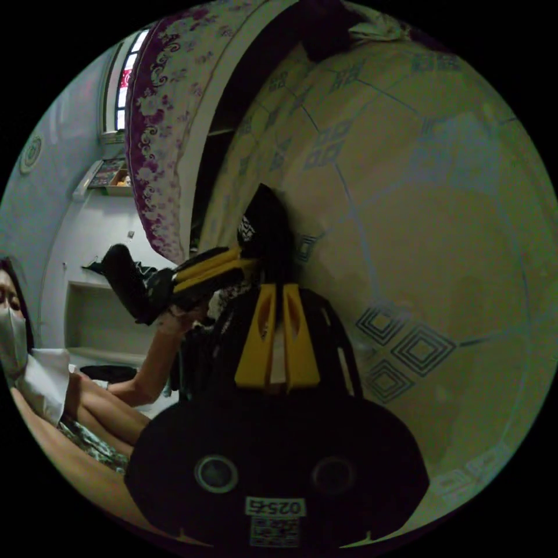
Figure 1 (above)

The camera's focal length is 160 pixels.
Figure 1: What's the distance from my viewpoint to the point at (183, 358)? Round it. The point at (183, 358) has a depth from the camera of 71 cm.
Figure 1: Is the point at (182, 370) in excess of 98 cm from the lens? No
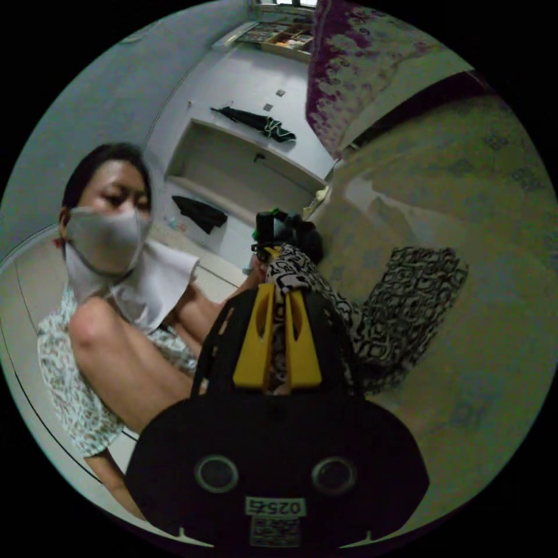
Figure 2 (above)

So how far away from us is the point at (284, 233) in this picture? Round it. The depth of the point at (284, 233) is 81 cm.
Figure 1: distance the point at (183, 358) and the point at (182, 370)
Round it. The distance of the point at (183, 358) from the point at (182, 370) is about 7 cm.
